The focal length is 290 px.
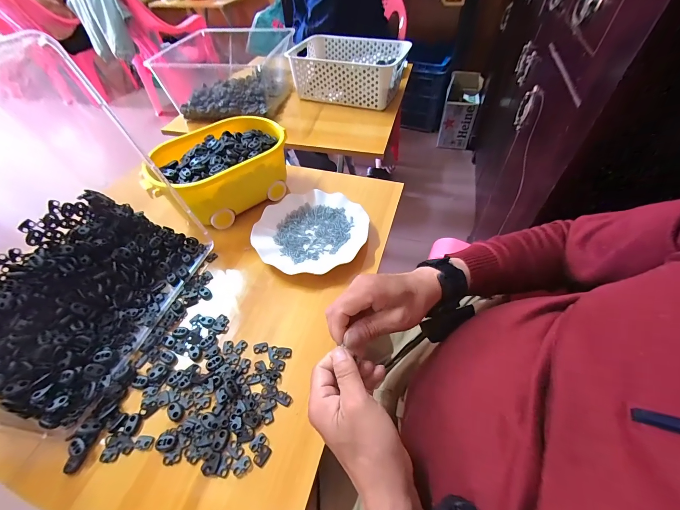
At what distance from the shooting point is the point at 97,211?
42.9 centimetres

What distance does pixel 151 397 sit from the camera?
341 millimetres

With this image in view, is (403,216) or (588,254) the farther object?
(403,216)

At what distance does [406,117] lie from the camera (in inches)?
65.16

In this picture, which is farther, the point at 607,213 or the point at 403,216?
the point at 403,216

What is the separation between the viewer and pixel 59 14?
1682 millimetres

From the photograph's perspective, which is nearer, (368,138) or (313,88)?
(368,138)

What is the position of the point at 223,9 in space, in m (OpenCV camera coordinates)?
(-0.779, -1.637, 1.935)

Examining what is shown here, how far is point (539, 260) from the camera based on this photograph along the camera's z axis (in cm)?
36.0

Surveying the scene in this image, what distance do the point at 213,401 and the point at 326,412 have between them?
16.4 cm

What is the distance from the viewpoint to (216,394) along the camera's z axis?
1.106 ft

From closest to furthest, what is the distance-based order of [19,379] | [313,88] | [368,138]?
[19,379]
[368,138]
[313,88]

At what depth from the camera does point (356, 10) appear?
3.695 ft

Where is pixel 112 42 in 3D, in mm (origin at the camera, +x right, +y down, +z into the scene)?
(-1138, -1066, 1451)

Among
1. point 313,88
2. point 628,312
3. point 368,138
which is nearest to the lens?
point 628,312

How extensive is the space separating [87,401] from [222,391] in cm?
15.0

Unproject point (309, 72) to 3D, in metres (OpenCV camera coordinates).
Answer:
(-0.082, -0.492, 0.780)

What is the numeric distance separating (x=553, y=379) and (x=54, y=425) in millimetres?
482

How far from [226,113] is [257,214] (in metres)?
0.377

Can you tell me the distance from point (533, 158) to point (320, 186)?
0.469 meters

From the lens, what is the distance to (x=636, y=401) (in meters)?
0.178

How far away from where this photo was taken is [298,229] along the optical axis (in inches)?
19.65

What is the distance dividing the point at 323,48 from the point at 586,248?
918 mm
